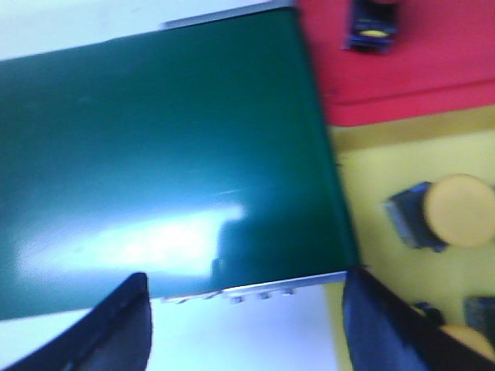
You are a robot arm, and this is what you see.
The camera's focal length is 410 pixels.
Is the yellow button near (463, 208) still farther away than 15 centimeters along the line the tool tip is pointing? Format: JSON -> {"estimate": false}
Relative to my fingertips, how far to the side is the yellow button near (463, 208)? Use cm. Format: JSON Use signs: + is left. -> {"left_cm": -10.7}
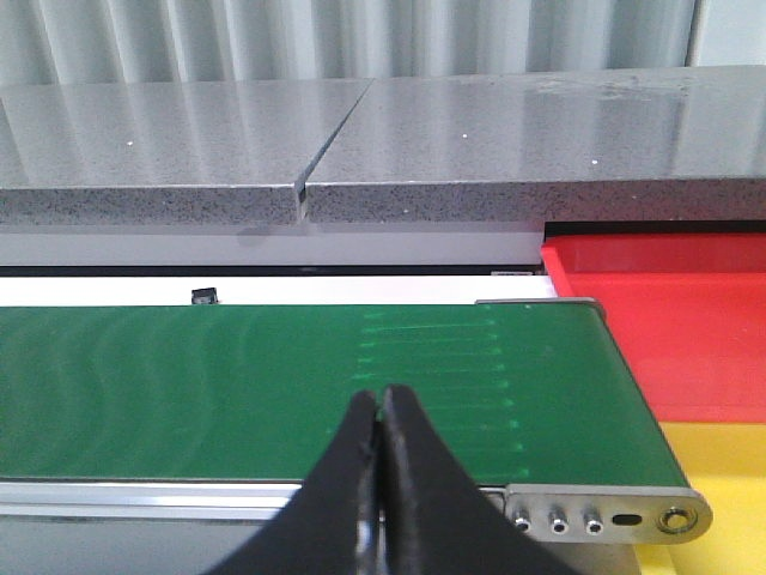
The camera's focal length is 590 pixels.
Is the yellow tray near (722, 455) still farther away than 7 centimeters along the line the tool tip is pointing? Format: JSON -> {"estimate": true}
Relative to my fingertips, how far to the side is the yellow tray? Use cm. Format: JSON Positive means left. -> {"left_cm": -18.3}
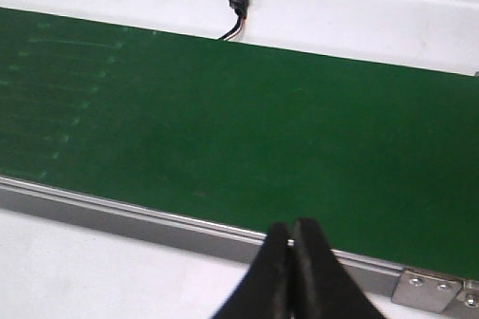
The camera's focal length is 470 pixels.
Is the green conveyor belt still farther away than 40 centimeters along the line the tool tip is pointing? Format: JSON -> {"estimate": false}
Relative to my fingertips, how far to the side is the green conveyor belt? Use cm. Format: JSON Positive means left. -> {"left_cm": -9.6}
